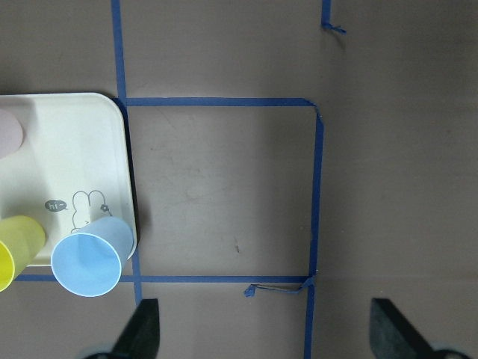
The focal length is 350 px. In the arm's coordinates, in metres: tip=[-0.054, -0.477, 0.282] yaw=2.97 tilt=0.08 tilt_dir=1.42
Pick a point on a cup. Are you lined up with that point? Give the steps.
Cup: pixel (88, 259)
Going straight down, the gripper lands at: (251, 182)
Error right in the picture ≈ -0.204 m
Error up in the picture ≈ -0.085 m
Picture right, in the arm's axes = (cos(yaw), sin(yaw)) = (cos(2.97), sin(2.97)) = (-0.985, 0.171)
Picture up, in the arm's axes = (-sin(yaw), cos(yaw)) = (-0.171, -0.985)
Move = error right * picture right + error up * picture up = -0.204 * (-0.985, 0.171) + (-0.085) * (-0.171, -0.985) = (0.215, 0.049) m
New position = tip + move = (-0.054, -0.477) + (0.215, 0.049) = (0.161, -0.428) m
Distance to move = sqrt(0.215^2 + 0.049^2) = 0.221 m
Lined up (within 0.02 m)? 0.221 >= 0.02, so no
